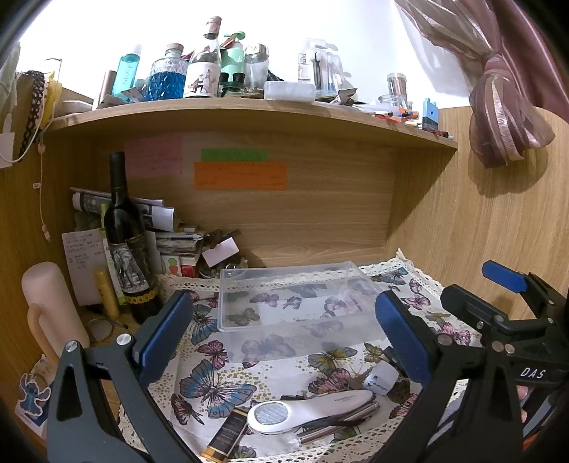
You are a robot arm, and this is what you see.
Seen from the camera, the spot at pixel 149,305 lies at a depth of 12.1 inches.
The camera sees the spot at pixel 168,386 at a depth of 7.7 inches.
The distance between the lens and the spot at pixel 434,271 is 16.7 inches.
